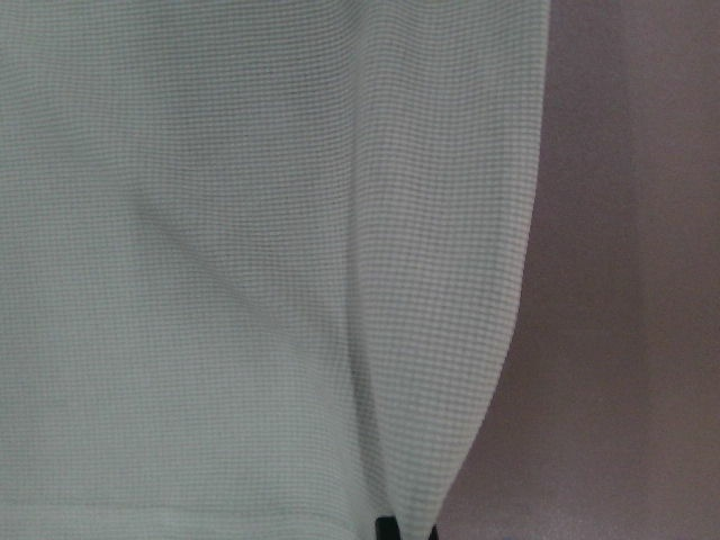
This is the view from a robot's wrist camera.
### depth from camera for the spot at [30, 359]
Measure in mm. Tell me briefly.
I'd say 193 millimeters.

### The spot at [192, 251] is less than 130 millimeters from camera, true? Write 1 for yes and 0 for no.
0

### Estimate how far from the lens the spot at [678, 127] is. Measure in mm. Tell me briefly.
Estimated at 180 millimeters.

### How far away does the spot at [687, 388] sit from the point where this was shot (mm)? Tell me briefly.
Approximately 184 millimeters.

